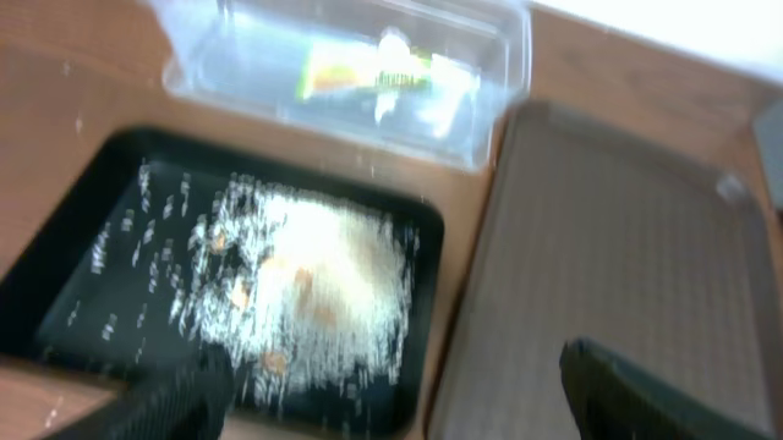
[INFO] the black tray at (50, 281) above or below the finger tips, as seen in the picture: Above.
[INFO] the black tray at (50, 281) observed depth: 27.1 centimetres.
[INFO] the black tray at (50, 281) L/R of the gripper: Left.
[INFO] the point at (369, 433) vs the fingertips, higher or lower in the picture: Lower.
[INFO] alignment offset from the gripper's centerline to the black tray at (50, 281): 23.7 centimetres to the left, then 8.5 centimetres down.
